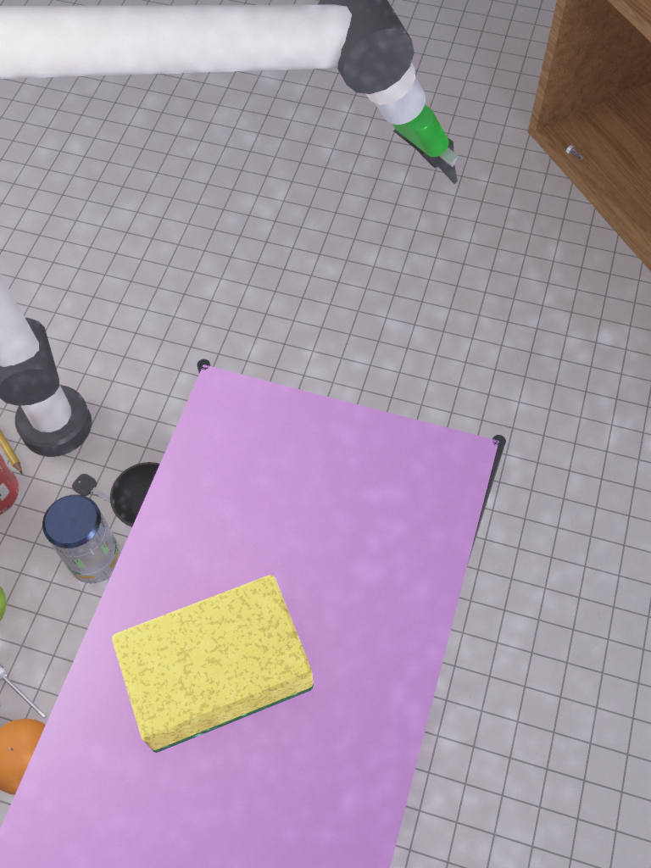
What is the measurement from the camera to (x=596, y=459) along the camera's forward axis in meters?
1.250

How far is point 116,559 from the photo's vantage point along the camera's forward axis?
117.2cm

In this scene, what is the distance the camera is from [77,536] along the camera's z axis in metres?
1.079

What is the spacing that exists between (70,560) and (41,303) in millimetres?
445

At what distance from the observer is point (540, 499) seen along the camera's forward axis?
1.225m

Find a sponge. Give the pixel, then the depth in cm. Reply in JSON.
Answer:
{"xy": [212, 663], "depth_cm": 52.3}

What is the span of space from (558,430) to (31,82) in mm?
1035

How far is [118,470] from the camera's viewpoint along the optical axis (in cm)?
125.4

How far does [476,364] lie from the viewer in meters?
1.323

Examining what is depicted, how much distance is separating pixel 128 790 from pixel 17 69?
0.576 m

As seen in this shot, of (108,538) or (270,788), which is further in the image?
(108,538)

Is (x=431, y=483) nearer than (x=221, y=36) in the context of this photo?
Yes

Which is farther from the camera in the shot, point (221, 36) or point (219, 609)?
point (221, 36)

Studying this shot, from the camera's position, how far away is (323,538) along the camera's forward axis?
0.593 meters

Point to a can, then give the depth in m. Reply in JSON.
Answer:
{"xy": [81, 538], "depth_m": 1.077}

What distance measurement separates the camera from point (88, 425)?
1269mm

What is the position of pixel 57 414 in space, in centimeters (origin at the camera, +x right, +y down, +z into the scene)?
(-33.9, -2.4, 122.1)

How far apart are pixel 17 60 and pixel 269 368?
609mm

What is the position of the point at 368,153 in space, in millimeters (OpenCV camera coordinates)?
(67, -439, 1514)
